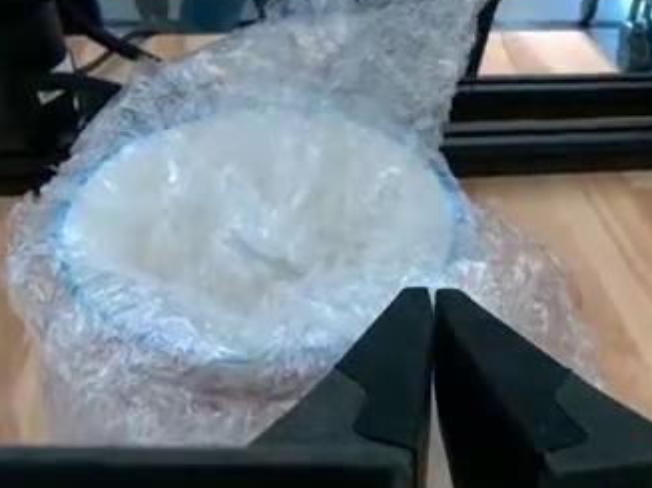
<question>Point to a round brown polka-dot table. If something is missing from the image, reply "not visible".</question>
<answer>not visible</answer>
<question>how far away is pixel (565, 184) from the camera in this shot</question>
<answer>It's 0.323 m away.</answer>
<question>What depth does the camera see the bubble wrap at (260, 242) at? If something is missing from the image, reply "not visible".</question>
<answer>0.136 m from the camera.</answer>
